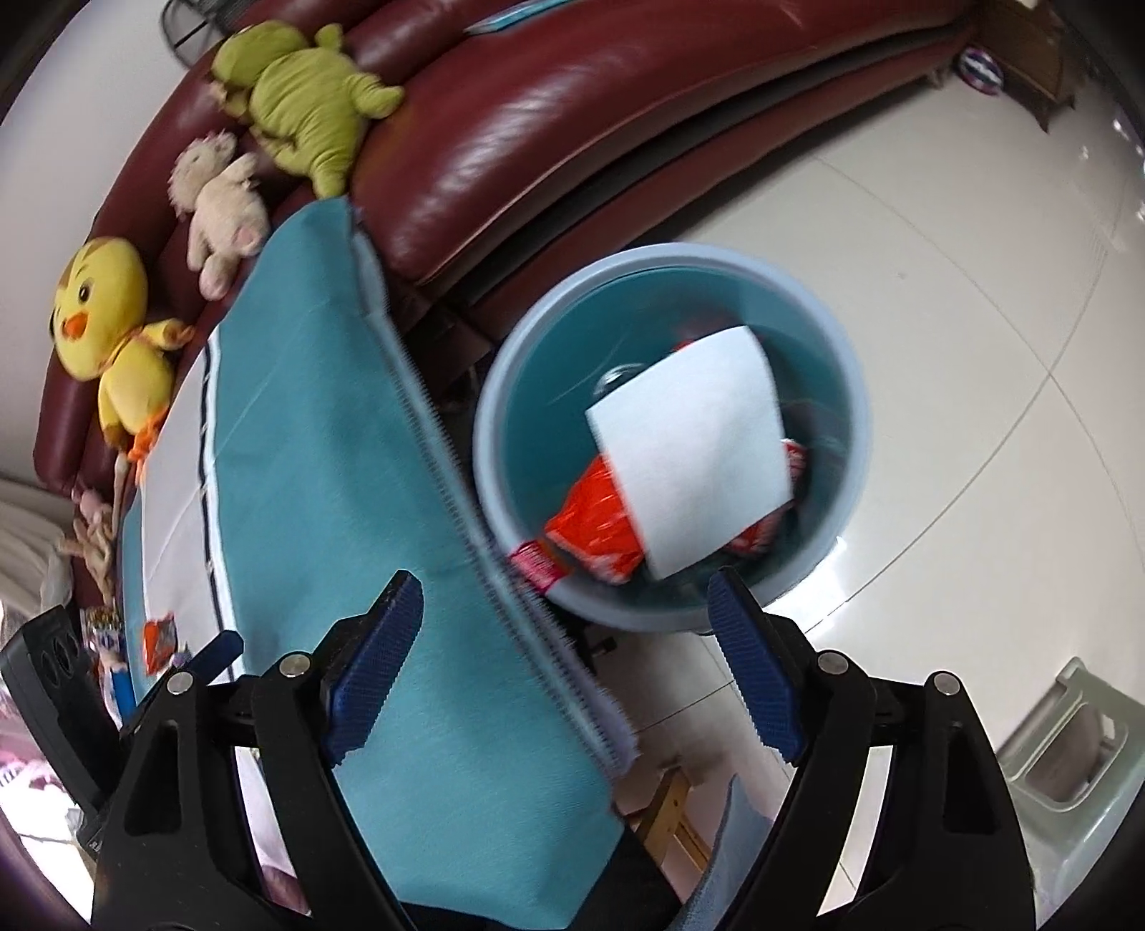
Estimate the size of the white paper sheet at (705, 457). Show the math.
Physical span ≈ 13.0 cm
Edges: (664, 359), (737, 533)
Apparent span = sqrt((737 - 664)^2 + (533 - 359)^2) = 189 px
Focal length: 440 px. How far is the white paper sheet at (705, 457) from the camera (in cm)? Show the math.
Distance = focal length * physical span / apparent span = 440 * 13.0 / 189 = 30.3 cm
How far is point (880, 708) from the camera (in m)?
0.061
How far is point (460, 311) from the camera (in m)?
0.600
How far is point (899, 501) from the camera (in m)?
0.506
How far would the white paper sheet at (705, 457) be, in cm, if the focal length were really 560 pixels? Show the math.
Distance = focal length * physical span / apparent span = 560 * 13.0 / 189 = 38.5 cm
